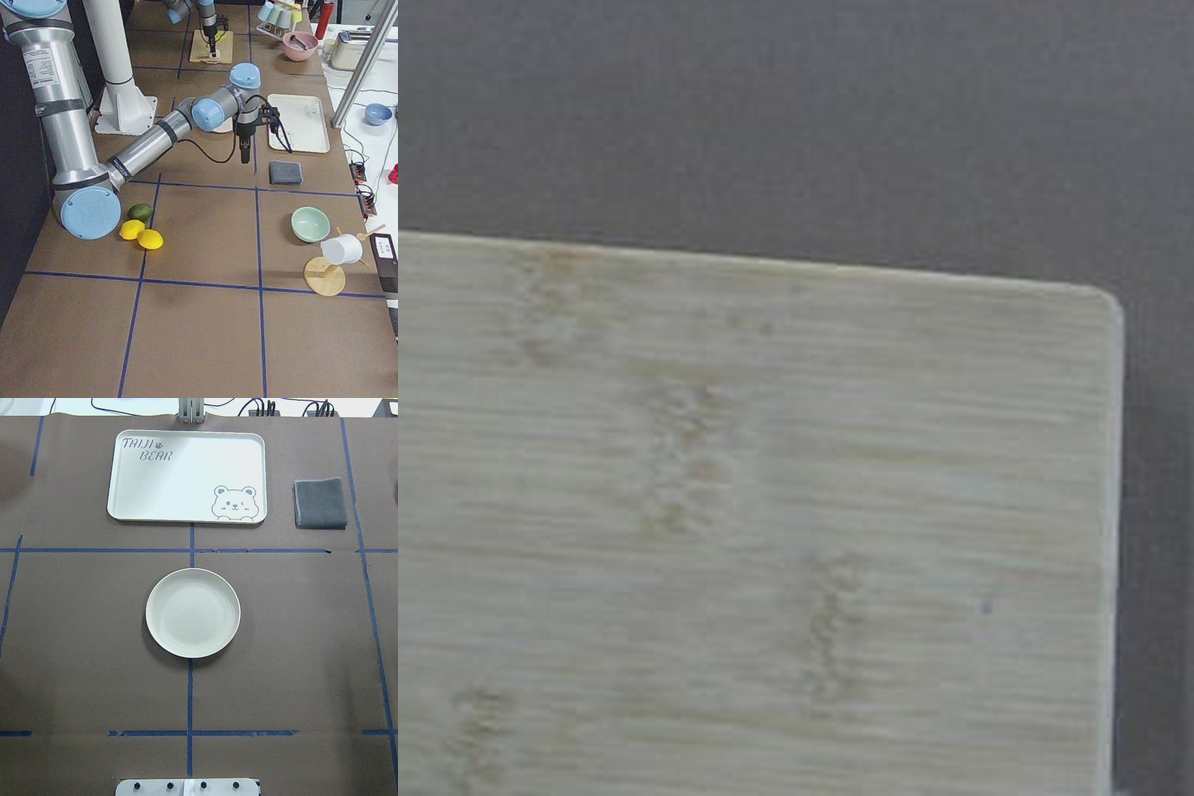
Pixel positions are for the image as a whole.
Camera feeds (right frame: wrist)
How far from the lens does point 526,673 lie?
17.0 cm

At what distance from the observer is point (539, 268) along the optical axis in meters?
0.18

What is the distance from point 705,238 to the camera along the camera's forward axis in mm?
196

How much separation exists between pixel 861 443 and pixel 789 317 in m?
0.02

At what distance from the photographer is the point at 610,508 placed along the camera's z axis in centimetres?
17.4

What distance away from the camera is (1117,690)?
0.19m

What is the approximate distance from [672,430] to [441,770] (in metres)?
0.05

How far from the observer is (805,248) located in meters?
0.20

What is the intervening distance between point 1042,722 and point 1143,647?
0.02 meters

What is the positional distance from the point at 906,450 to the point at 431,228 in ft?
0.23

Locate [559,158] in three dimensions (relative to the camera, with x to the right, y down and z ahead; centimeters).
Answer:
(-3.1, -3.2, 19.7)

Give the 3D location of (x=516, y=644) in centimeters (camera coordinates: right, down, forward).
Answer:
(-3.2, 2.8, 17.1)

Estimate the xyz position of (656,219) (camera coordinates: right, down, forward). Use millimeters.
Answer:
(-18, -23, 196)

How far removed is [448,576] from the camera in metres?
0.17

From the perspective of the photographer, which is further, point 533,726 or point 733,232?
point 733,232

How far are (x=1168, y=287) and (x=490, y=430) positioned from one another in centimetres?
8.9

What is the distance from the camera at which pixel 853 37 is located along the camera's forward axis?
0.20 m

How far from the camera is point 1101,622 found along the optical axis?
0.17 metres

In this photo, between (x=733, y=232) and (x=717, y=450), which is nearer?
(x=717, y=450)

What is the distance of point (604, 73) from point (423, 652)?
80mm
